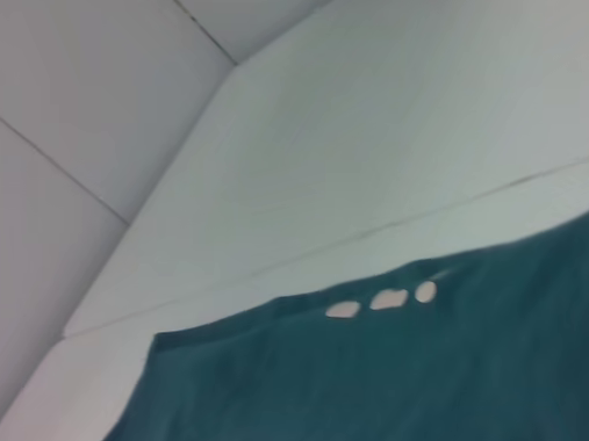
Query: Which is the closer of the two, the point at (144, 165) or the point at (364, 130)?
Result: The point at (364, 130).
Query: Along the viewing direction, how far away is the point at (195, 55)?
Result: ~1251 millimeters.
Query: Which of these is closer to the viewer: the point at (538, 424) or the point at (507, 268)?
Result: The point at (538, 424).
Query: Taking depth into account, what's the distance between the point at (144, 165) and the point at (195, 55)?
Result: ~237 millimeters.
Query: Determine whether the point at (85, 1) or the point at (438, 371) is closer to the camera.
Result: The point at (438, 371).
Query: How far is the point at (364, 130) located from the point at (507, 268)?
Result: ~311 millimeters.
